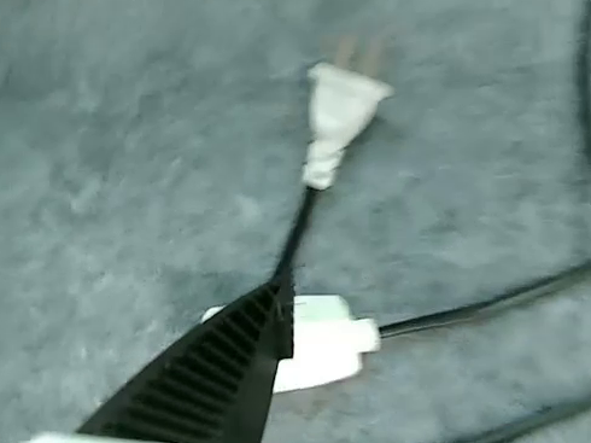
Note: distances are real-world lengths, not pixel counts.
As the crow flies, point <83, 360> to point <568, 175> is eighteen centimetres.
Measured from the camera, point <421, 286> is nineteen centimetres away.
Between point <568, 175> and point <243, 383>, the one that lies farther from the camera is point <568, 175>.
